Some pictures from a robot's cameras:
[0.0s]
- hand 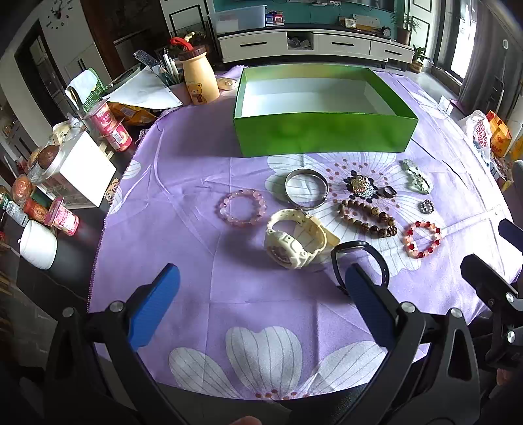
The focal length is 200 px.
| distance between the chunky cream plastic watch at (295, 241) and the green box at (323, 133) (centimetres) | 16.2 |
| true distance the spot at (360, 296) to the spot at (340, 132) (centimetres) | 23.0 |
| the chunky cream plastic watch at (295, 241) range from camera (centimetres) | 18.3 |
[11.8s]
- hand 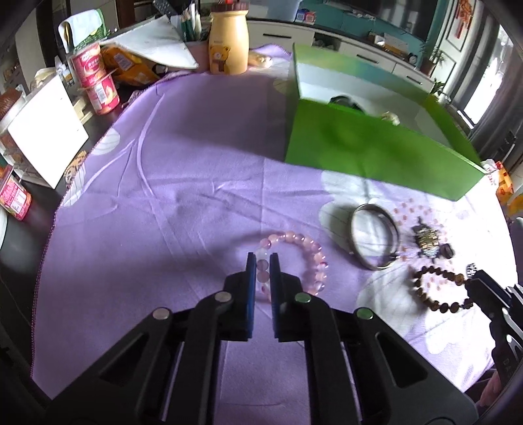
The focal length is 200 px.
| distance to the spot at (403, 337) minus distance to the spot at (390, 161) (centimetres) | -5.4 |
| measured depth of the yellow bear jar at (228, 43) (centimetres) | 24.3 |
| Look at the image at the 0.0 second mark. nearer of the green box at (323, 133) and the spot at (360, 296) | spot at (360, 296) |
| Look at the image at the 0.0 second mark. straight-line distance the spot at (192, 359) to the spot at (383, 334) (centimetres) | 19.7 |
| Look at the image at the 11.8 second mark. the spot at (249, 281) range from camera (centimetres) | 9.1 |
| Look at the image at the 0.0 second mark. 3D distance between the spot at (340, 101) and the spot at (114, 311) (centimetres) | 46.4 |
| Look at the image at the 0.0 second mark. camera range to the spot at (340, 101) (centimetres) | 36.1 |
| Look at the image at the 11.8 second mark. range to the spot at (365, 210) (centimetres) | 17.3 |
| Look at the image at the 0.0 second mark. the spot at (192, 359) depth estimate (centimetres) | 16.2 |
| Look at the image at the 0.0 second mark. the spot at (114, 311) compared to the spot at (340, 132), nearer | spot at (114, 311) |
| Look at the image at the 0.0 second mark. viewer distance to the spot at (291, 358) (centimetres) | 15.5 |
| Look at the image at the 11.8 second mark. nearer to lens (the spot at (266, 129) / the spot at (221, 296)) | spot at (221, 296) |
